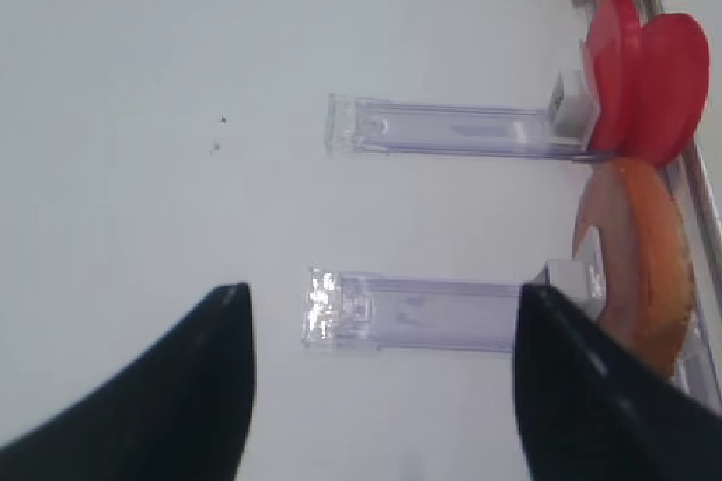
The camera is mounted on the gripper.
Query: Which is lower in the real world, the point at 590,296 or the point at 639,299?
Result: point at 590,296
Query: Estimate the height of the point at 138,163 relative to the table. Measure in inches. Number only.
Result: 0.0
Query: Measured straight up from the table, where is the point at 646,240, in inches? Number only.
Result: 3.8
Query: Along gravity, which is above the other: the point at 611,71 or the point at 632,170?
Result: point at 632,170
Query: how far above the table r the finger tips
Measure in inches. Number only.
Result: 7.9
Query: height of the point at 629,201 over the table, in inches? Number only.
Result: 3.7
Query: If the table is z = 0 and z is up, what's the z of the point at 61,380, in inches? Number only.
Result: 0.0
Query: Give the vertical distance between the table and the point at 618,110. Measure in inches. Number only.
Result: 2.2
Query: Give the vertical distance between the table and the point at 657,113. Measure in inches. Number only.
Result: 2.4
